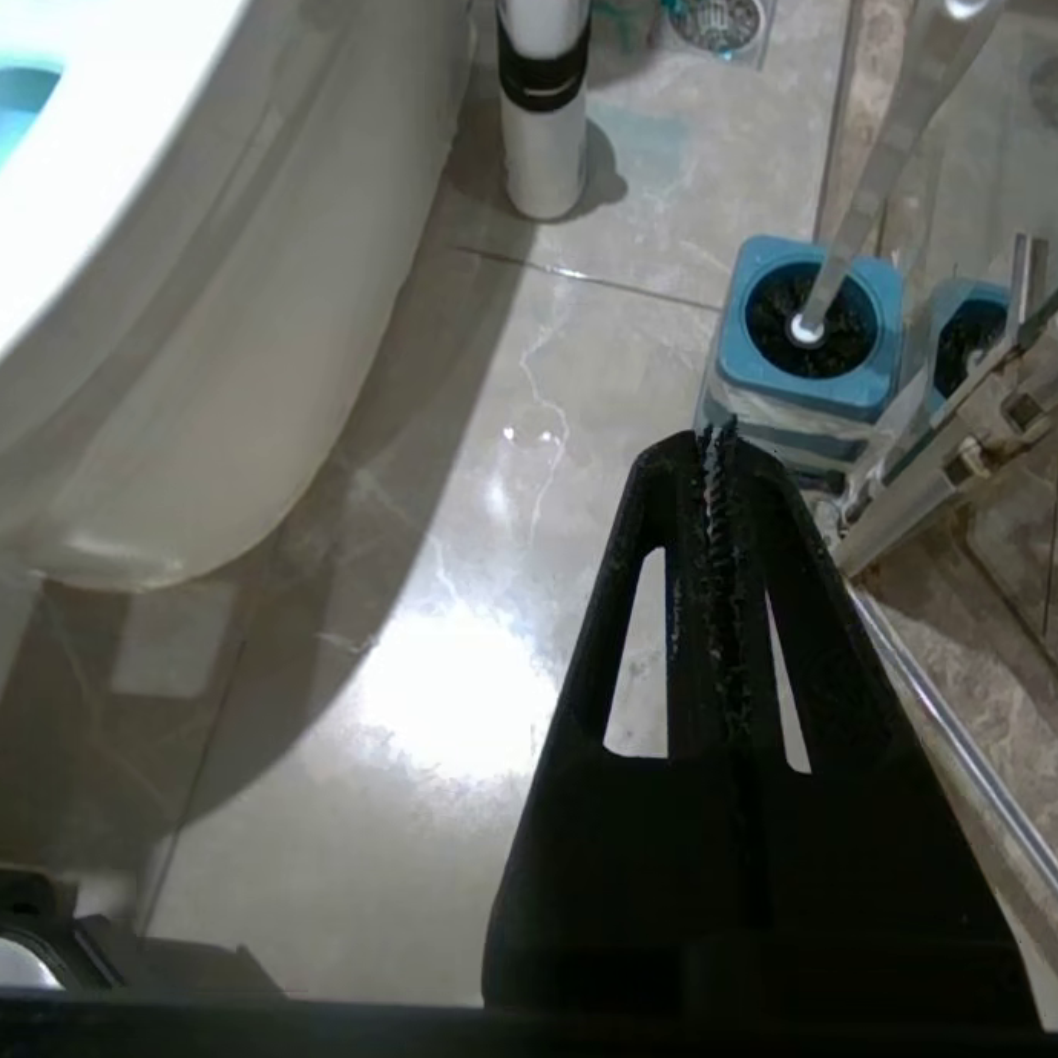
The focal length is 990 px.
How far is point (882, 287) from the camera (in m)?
0.581
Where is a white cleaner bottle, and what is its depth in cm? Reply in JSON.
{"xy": [551, 82], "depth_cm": 63.5}
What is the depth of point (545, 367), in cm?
74.6
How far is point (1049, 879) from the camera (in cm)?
60.2
